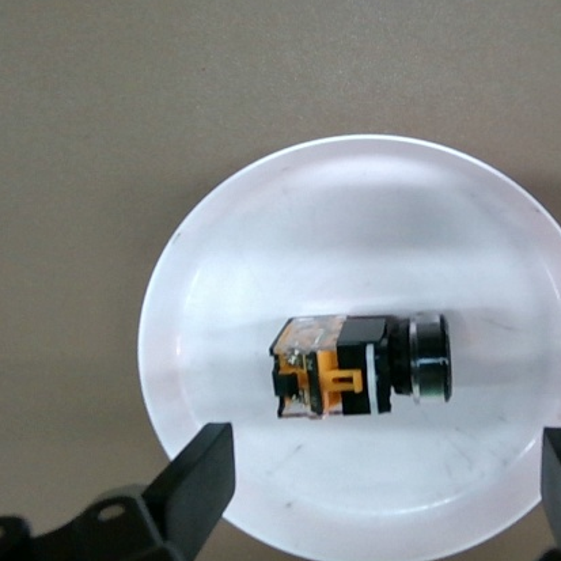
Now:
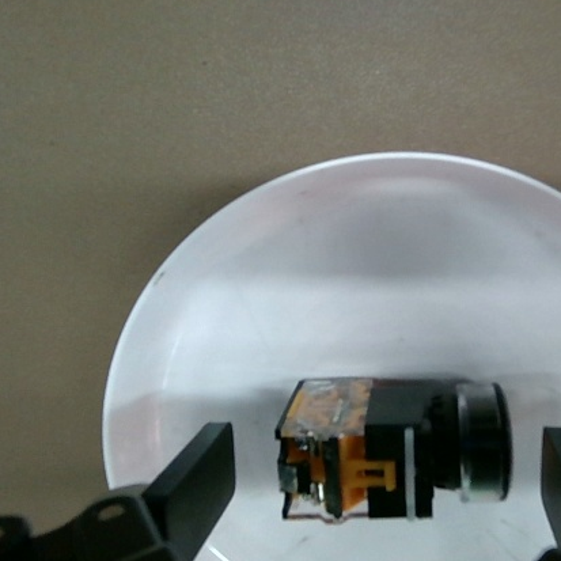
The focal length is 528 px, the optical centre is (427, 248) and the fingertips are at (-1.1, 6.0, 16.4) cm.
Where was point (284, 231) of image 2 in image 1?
[272, 200]
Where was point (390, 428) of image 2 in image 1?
[356, 346]
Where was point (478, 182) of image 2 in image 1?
[423, 158]
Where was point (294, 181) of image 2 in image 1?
[276, 159]
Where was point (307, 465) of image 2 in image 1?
[295, 376]
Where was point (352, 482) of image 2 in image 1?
[329, 388]
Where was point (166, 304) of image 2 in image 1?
[181, 261]
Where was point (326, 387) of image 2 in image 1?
[310, 322]
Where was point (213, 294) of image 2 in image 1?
[218, 252]
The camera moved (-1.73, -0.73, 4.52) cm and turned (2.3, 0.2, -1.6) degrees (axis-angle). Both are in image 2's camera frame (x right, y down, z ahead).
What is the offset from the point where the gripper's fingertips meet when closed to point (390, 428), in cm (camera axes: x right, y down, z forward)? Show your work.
Same point in image 1: (356, 346)
Lens distortion: small
Corrected for the turn = (356, 346) rotated by (-2.3, -0.2, 1.6) degrees = (350, 366)
Parallax in y = 366 − 428 = -62 px
Pixels from centre = 366 − 248 = 118 px
Depth = (focal length × move down − pixels from centre × move ahead) / parallax = (528 × (-0.73) − 118 × 4.52) / (-62) = (-385.44 − 533.36) / (-62) = -918.8 / (-62) = 14.8 cm
Right of the camera = (x − centre x) × depth / focal length = (390 − 427) × 14.8 / 528 = -1.0 cm
Down from the camera = (y − centre y) × depth / focal length = (428 − 248) × 14.8 / 528 = 5.0 cm
From the fingertips = (right, down, depth) − fingertips = (-1.0, 5.0, 14.8) − (-1.1, 6.0, 16.4) = (0.1, -1.0, -1.6) cm
Would the fingertips close on that exact spot? maybe
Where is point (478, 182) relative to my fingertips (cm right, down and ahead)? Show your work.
Same point in image 1: (423, 158)
Lens distortion: small
Corrected for the turn = (423, 158) rotated by (-2.3, -0.2, 1.6) degrees = (423, 180)
Parallax in x = 423 − 478 = -55 px
Pixels from centre = 423 − 427 = -4 px
Depth = (focal length × move right − pixels from centre × move ahead) / parallax = (528 × (-1.73) − (-4) × 4.52) / (-55) = (-913.44 − (-18.08)) / (-55) = -895.36 / (-55) = 16.3 cm
Right of the camera = (x − centre x) × depth / focal length = (478 − 427) × 16.3 / 528 = 1.6 cm
Down from the camera = (y − centre y) × depth / focal length = (182 − 248) × 16.3 / 528 = -2.0 cm
From the fingertips = (right, down, depth) − fingertips = (1.6, -2.0, 16.3) − (-1.1, 6.0, 16.4) = (2.7, -8.0, -0.1) cm
Would the fingertips close on that exact spot? no
